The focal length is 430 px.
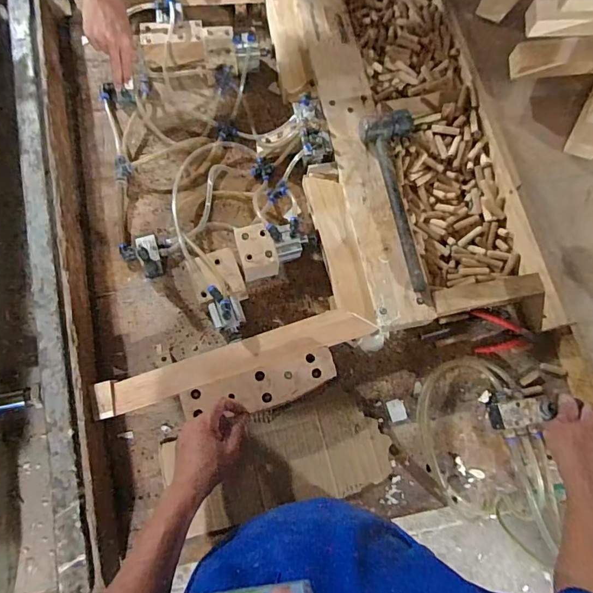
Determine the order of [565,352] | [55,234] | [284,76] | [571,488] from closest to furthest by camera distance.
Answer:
[571,488] → [55,234] → [565,352] → [284,76]

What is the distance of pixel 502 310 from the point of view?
0.81 meters

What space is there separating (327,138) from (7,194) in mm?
627

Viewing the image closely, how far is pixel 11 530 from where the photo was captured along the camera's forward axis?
0.67m

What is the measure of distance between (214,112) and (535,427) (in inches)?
32.79

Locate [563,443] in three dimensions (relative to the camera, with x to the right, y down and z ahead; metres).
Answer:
(0.374, 0.208, 0.625)

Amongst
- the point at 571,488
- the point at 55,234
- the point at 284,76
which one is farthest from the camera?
the point at 284,76

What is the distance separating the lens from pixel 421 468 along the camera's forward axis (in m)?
0.72

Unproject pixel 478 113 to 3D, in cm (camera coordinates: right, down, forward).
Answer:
(33.5, -33.8, 82.5)

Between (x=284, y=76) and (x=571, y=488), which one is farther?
(x=284, y=76)

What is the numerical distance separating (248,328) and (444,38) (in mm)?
697

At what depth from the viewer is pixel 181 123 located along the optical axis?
2.834ft

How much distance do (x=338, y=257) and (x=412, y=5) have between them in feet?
1.90

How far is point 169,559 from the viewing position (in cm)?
50.0

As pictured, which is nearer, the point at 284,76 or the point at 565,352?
the point at 565,352

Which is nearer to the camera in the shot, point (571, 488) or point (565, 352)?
point (571, 488)

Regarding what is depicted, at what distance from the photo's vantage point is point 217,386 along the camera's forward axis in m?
0.68

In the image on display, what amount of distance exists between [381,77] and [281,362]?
59.0 centimetres

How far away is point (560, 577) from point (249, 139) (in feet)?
2.68

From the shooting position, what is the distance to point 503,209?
809 millimetres

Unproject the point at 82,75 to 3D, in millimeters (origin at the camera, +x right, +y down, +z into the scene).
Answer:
(-449, -461, 870)

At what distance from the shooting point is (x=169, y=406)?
0.72 meters

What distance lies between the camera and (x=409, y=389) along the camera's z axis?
2.496 feet
